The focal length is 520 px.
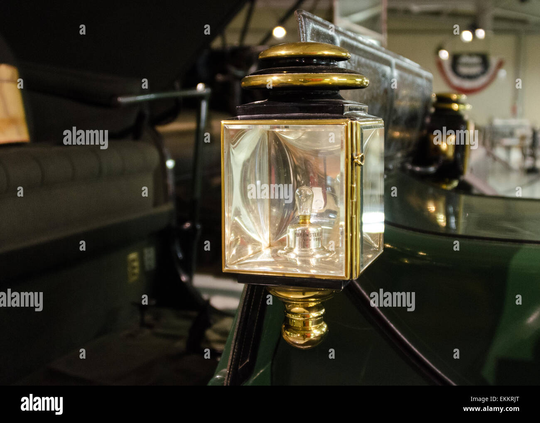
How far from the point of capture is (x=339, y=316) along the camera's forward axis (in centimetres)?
97

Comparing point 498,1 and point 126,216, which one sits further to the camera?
point 498,1

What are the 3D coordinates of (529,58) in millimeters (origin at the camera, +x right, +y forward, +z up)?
(7427, 14883, 4371)

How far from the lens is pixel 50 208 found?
5.52 ft

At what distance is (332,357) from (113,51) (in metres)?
2.56

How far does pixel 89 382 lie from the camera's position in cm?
164

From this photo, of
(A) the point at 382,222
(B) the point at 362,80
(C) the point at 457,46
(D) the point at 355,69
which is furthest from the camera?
(C) the point at 457,46

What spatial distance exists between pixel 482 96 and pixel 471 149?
14.1 metres

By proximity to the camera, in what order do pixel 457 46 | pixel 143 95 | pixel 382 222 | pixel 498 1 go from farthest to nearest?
1. pixel 457 46
2. pixel 498 1
3. pixel 143 95
4. pixel 382 222

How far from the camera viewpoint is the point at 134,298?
216 cm

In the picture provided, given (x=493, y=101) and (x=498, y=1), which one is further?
(x=493, y=101)

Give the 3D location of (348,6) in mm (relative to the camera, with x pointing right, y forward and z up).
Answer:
(769, 5105, 2009)

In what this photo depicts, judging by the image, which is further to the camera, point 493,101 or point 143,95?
point 493,101

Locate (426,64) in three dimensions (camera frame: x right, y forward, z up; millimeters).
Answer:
(4403, 14594, 4134)

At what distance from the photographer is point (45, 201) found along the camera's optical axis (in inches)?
65.4

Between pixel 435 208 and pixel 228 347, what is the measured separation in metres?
0.67

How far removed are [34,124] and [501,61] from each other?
47.8 feet

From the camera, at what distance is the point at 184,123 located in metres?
3.96

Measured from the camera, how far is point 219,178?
3.71 m

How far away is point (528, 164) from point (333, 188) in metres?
11.0

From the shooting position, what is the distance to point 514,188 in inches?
173

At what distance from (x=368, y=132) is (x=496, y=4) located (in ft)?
42.3

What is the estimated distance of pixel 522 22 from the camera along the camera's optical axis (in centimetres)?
1426
